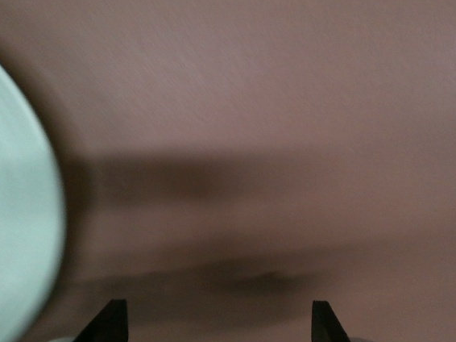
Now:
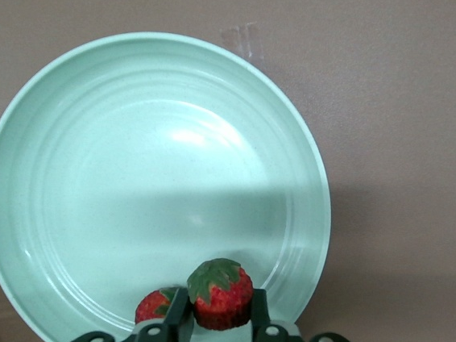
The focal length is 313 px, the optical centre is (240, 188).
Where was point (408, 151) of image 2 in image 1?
[167, 107]
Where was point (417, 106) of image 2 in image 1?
[172, 57]
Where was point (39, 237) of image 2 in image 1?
out of view
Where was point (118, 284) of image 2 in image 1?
out of view
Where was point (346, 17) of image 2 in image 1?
out of view
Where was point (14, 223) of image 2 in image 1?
out of view
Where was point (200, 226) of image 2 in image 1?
out of view
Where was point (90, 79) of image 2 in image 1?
out of view
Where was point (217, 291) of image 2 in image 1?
out of view
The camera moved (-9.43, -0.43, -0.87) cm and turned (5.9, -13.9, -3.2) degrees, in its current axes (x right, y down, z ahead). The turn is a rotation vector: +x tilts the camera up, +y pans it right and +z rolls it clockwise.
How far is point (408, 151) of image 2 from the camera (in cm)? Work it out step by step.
Match in image 1: (167, 107)
Lens distortion: small
With the camera's turn undone = (167, 107) rotated by (-5.9, 13.9, 3.2) degrees = (248, 141)
Shift in x = 248 − 408 = -160 px
Pixels from centre = 248 − 240 = 8 px
Depth = (focal length × move right − pixels from centre × move ahead) / shift = (313 × (-9.43) − 8 × (-0.87)) / (-160) = (-2951.59 − (-6.96)) / (-160) = -2944.63 / (-160) = 18.4 cm
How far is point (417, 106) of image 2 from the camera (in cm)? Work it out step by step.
Match in image 1: (172, 57)
Lens distortion: small
With the camera's turn undone = (172, 57) rotated by (-5.9, 13.9, 3.2) degrees = (256, 94)
Shift in x = 256 − 417 = -161 px
Pixels from centre = 256 − 240 = 16 px
Depth = (focal length × move right − pixels from centre × move ahead) / shift = (313 × (-9.43) − 16 × (-0.87)) / (-161) = (-2951.59 − (-13.92)) / (-161) = -2937.67 / (-161) = 18.2 cm
